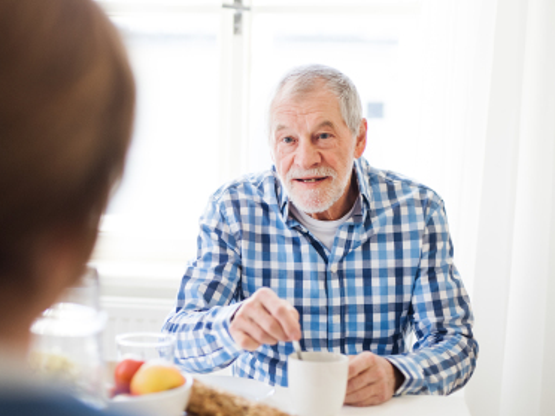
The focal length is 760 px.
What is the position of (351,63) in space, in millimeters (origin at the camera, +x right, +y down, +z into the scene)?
(266, -526, 2839)

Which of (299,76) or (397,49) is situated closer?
(299,76)

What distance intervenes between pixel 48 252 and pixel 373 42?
8.29 feet

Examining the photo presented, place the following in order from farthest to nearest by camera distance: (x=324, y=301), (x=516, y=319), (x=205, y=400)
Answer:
1. (x=516, y=319)
2. (x=324, y=301)
3. (x=205, y=400)

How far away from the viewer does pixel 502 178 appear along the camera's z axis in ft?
7.88

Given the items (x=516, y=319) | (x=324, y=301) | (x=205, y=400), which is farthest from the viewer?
(x=516, y=319)

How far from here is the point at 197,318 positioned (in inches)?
63.3

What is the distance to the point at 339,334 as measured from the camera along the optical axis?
1779mm

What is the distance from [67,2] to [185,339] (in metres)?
1.22

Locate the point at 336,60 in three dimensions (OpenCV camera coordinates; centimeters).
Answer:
(21, -54, 285)

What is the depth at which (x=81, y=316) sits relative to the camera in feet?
2.55

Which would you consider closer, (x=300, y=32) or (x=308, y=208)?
(x=308, y=208)

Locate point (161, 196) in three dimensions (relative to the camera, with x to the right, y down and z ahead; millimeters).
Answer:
(-453, -47, 2968)

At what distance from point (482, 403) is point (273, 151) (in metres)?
1.12

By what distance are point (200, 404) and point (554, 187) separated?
164cm

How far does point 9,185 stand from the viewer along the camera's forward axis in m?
0.41

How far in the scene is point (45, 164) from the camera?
0.42m

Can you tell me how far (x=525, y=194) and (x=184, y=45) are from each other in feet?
4.42

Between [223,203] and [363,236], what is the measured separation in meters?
0.35

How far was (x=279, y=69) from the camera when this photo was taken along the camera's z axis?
2.85 metres

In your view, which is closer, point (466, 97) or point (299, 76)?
point (299, 76)

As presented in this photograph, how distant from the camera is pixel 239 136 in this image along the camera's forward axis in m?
2.82

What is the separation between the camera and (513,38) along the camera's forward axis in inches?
94.0
